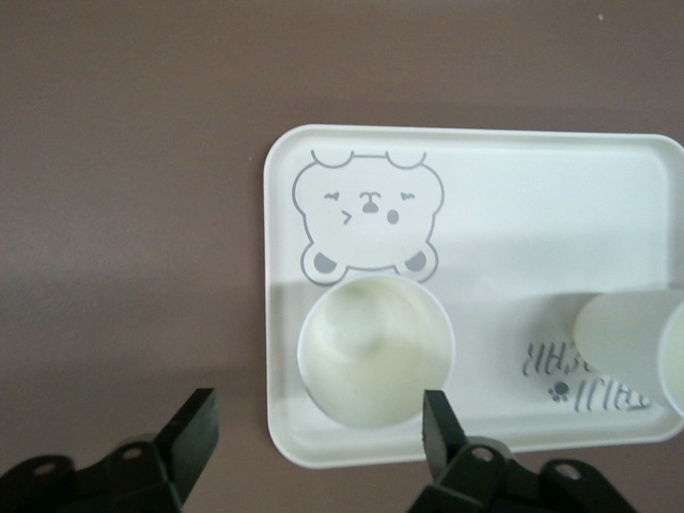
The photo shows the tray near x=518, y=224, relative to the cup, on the right.
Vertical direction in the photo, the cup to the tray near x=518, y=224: up.
